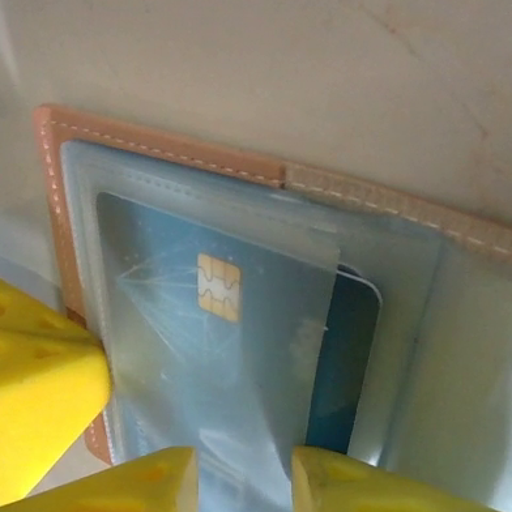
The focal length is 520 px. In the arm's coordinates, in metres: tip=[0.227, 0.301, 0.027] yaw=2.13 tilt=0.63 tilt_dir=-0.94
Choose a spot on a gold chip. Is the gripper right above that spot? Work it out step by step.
Gold chip: at (217, 284)
Where the gripper would land: (280, 436)
Gap right in the picture ≈ -0.016 m
Gap up in the picture ≈ 0.030 m
Picture right, in the arm's axes = (cos(yaw), sin(yaw)) = (cos(2.13), sin(2.13)) = (-0.531, 0.848)
Picture up, in the arm's axes = (-sin(yaw), cos(yaw)) = (-0.848, -0.531)
Move = gap right · picture right + gap up · picture up = -0.016 · (-0.531, 0.848) + 0.030 · (-0.848, -0.531) = (-0.017, -0.029) m
Target = tip + move = (0.227, 0.301) + (-0.017, -0.029) = (0.210, 0.272) m
Length of the move = √((-0.017)² + (-0.029)²) = 0.034 m
Lined up (within 0.02 m)? 0.034 ≥ 0.02, so no
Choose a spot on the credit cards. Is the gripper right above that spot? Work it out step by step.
Credit cards: at (353, 348)
Where the gripper would land: (280, 436)
Gap right in the picture ≈ 0.012 m
Gap up in the picture ≈ 0.027 m
Picture right, in the arm's axes = (cos(yaw), sin(yaw)) = (cos(2.13), sin(2.13)) = (-0.531, 0.848)
Picture up, in the arm's axes = (-sin(yaw), cos(yaw)) = (-0.848, -0.531)
Move = gap right · picture right + gap up · picture up = 0.012 · (-0.531, 0.848) + 0.027 · (-0.848, -0.531) = (-0.029, -0.004) m
Target = tip + move = (0.227, 0.301) + (-0.029, -0.004) = (0.198, 0.297) m
Length of the move = √((-0.029)² + (-0.004)²) = 0.029 m
Lined up (within 0.02 m)? 0.029 ≥ 0.02, so no
